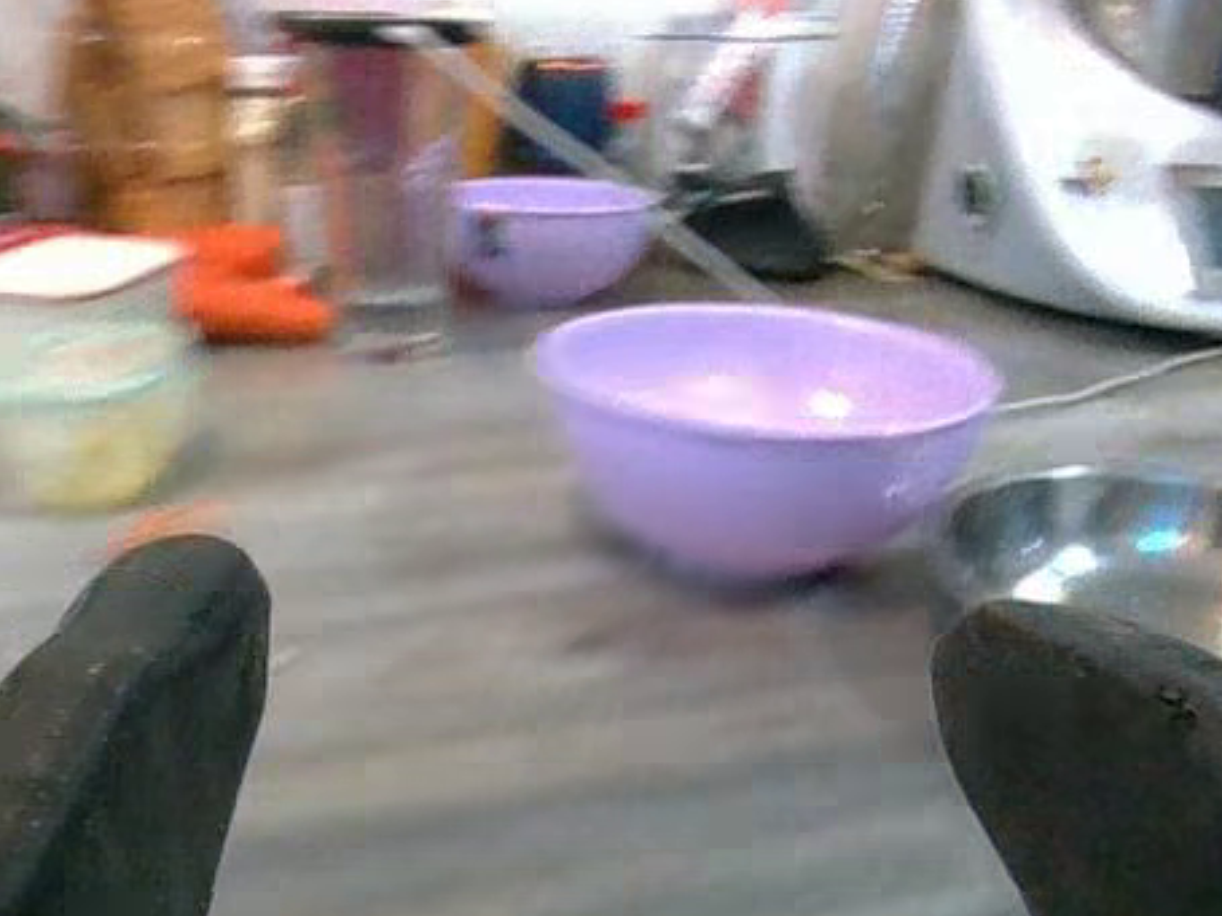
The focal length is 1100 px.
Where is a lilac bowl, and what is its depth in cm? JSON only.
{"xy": [761, 441], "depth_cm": 29.9}
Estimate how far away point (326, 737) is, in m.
0.28
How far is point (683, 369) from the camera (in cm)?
41.3
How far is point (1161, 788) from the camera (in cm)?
7.4
